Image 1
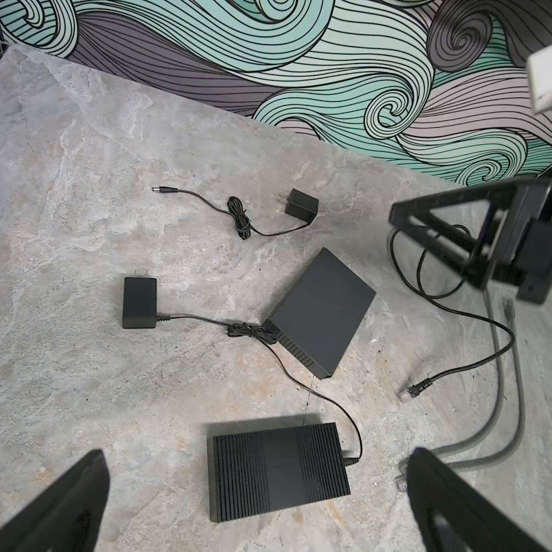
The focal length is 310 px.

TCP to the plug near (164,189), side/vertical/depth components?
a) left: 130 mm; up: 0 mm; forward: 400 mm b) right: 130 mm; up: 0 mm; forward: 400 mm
a
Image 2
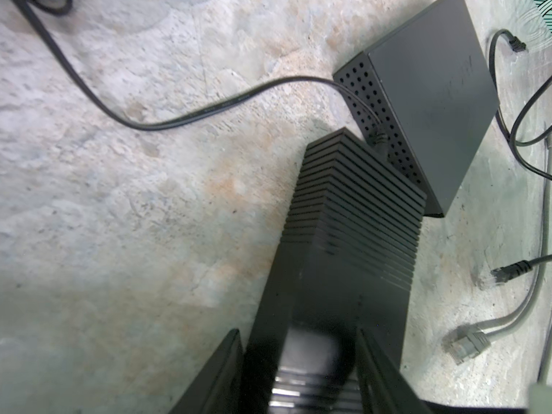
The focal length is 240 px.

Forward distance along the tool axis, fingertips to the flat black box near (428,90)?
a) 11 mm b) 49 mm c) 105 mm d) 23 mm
c
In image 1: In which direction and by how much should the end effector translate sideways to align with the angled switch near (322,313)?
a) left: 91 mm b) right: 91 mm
b
